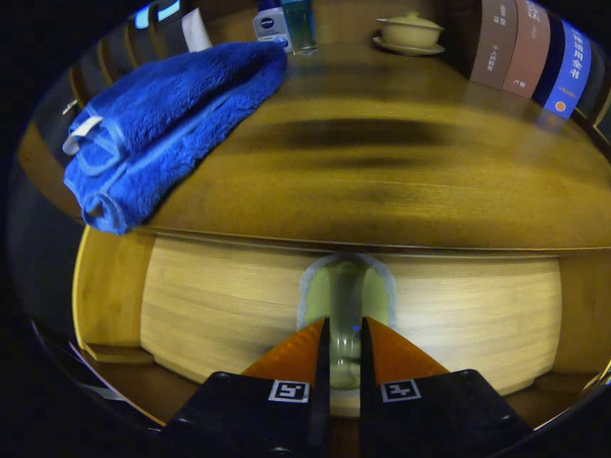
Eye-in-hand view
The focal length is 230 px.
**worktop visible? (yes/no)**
yes

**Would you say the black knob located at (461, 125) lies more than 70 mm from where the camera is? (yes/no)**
no black knob in this image

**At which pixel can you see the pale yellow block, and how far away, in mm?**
no pale yellow block in view

